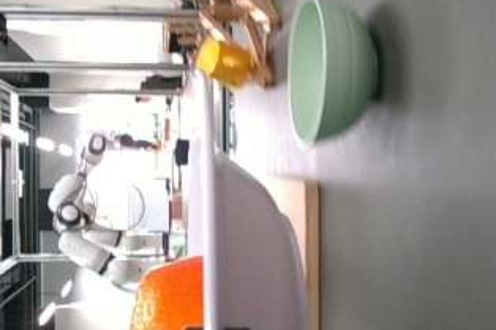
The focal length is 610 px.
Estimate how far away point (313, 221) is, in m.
0.711
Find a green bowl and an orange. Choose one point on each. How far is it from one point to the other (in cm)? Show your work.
Green bowl: at (332, 56), depth: about 47.5 cm
Orange: at (168, 297), depth: about 21.7 cm
Offset across the image: about 16.0 cm
Depth offset = 47.5 - 21.7 = 25.8 cm
Distance = sqrt(offset across the image^2 + depth offset^2) = sqrt(16.0^2 + 25.8^2) = 30.4 cm
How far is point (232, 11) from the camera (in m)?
1.137
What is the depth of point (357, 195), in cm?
57.0
